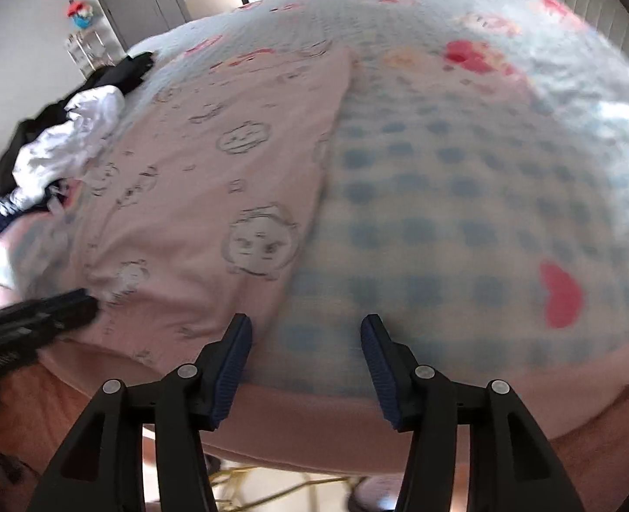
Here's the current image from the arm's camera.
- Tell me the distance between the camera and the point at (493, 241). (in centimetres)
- 11.0 cm.
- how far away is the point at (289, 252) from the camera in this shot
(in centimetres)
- 13.1 cm.
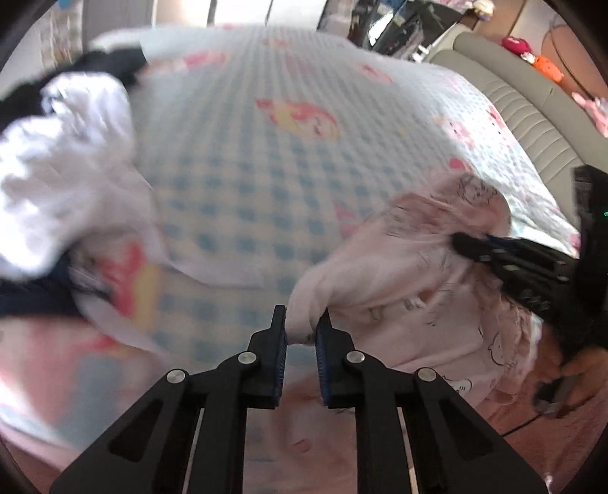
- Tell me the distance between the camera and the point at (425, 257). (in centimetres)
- 13.6 cm.
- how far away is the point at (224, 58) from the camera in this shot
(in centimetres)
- 39.9 cm.
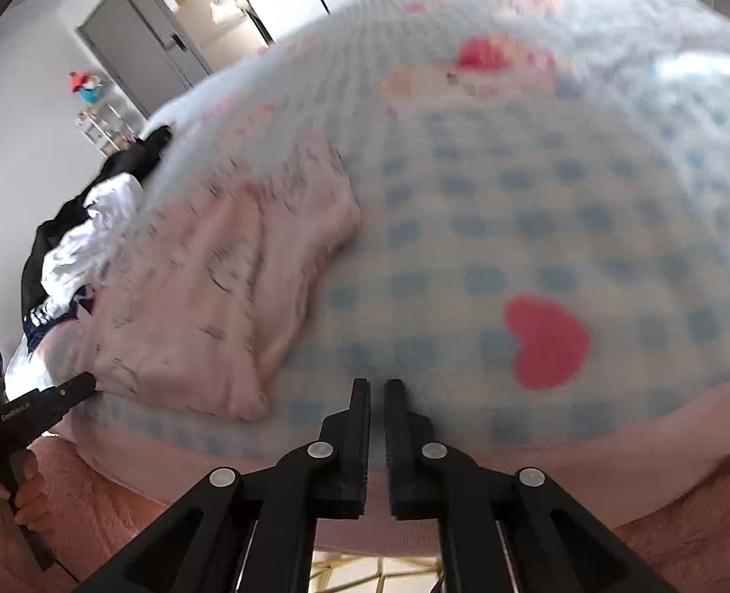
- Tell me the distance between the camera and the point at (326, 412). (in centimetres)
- 12.6 cm.
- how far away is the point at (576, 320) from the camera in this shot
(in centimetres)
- 9.9 cm.
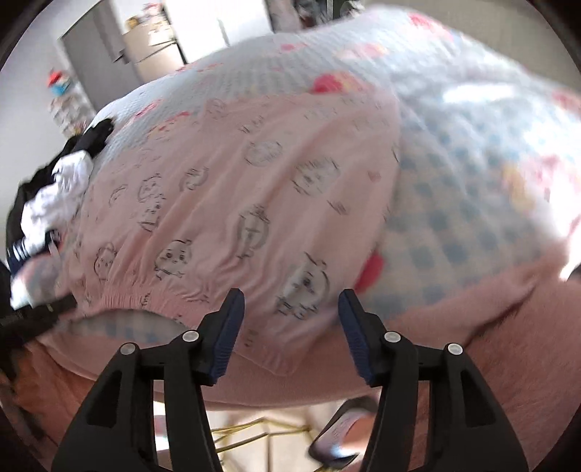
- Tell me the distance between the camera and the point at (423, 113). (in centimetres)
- 21.1 cm.
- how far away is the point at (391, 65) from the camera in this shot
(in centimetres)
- 33.1 cm.
